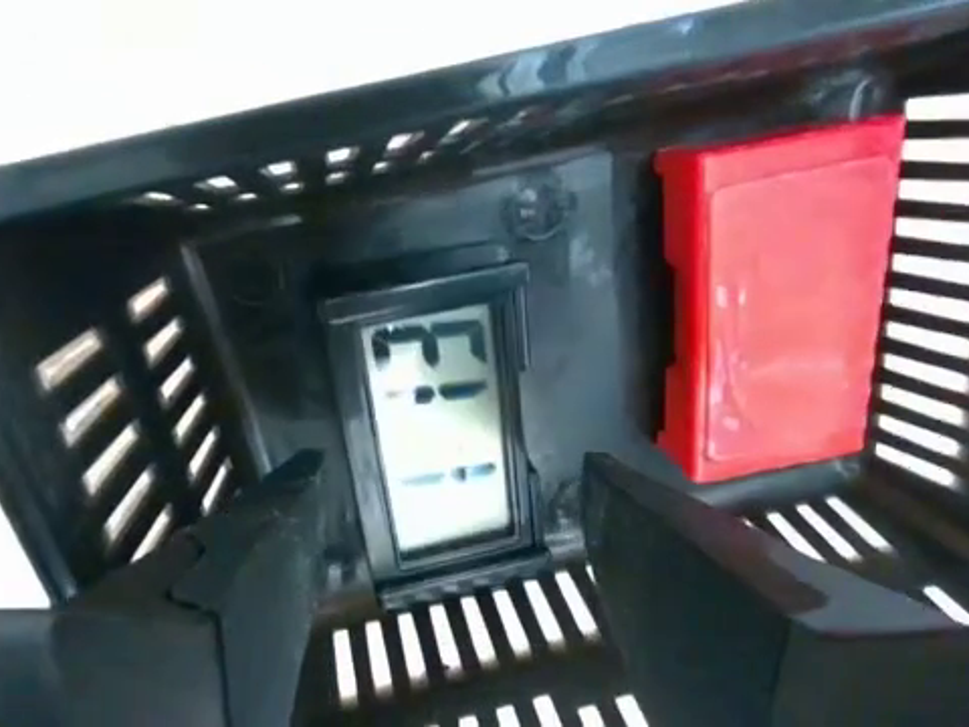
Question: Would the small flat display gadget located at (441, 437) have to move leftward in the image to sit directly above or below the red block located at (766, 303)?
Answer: No.

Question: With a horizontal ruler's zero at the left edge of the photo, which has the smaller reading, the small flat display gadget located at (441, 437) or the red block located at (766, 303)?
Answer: The small flat display gadget.

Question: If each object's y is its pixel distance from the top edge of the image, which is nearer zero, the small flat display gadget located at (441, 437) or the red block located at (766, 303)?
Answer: The red block.

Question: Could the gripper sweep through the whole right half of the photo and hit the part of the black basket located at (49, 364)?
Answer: No.

